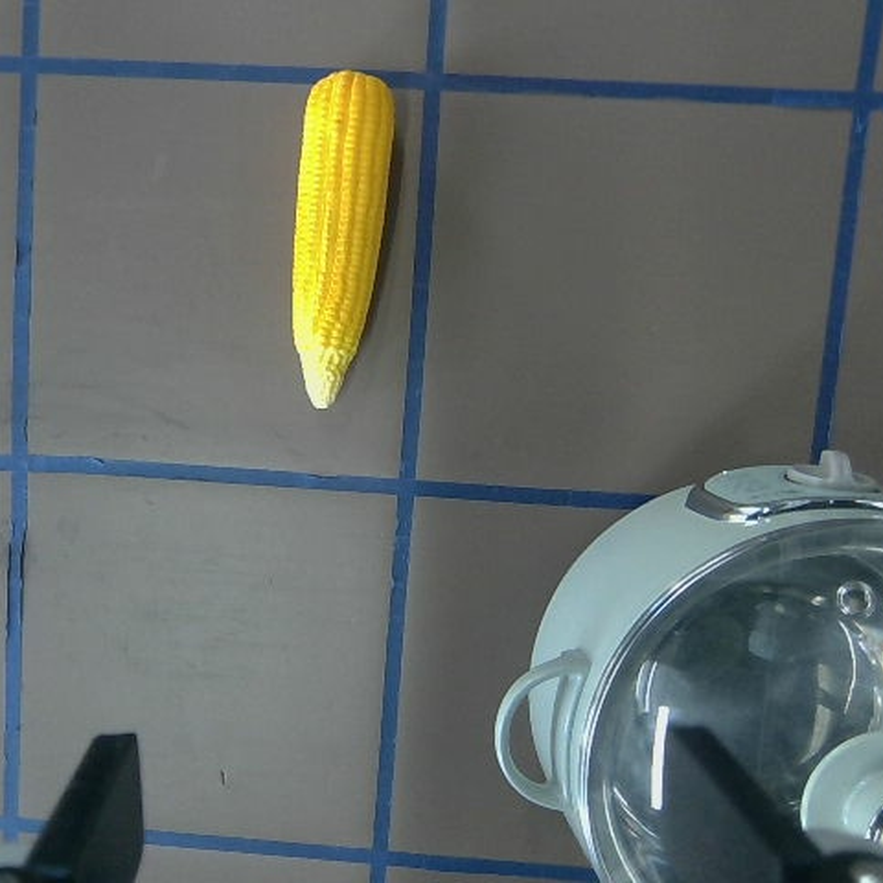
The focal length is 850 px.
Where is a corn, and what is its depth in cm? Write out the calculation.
Pixel: (348, 127)
Opposite edges: (321, 408), (353, 72)
Apparent size = √((353 − 321)² + (408 − 72)²) = 338 px
Physical size ≈ 18.4 cm
Depth = focal length × physical size ÷ apparent size = 850 × 18.4 ÷ 338 = 46.3 cm
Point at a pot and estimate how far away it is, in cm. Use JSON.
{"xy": [740, 607], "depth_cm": 45.5}
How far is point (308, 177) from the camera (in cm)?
47.0
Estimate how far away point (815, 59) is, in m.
0.479
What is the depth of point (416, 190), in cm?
50.1
